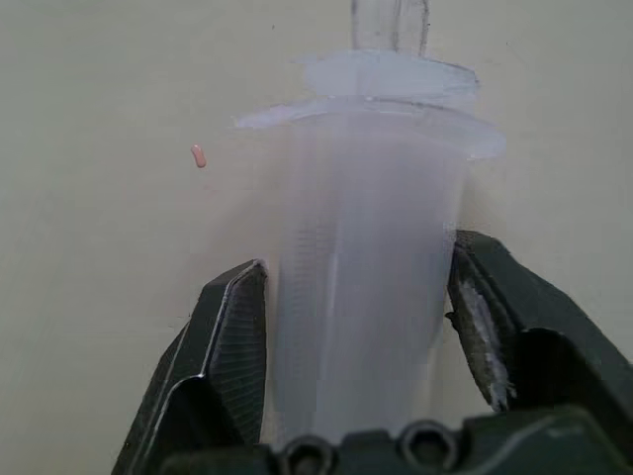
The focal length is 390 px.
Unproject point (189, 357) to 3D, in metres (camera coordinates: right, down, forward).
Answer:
(-0.021, 0.020, 0.066)

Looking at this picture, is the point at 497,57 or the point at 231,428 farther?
the point at 497,57

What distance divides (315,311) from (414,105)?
0.04 metres

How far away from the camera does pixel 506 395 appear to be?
65 mm

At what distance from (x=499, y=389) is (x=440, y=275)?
0.94 inches

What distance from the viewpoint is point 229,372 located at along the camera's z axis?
0.233 feet

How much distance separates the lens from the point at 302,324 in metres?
0.08

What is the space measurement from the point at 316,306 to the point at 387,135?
3.7 cm

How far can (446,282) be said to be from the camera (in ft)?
0.27

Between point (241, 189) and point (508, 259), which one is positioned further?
point (241, 189)

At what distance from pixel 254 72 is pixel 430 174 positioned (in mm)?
64

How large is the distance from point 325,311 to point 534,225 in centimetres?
6.2

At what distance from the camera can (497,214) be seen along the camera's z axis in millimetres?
101

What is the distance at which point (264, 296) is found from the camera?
0.10m

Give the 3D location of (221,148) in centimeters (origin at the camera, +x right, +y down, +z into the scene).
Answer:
(-2.6, -2.5, 11.3)

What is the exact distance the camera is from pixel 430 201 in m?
0.08

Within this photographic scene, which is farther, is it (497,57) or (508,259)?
(497,57)

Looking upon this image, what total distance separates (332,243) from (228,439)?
0.134ft

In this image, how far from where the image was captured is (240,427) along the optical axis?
7.0 cm

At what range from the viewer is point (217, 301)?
7.8 centimetres

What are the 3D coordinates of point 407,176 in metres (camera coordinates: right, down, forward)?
(0.019, -0.012, 0.078)
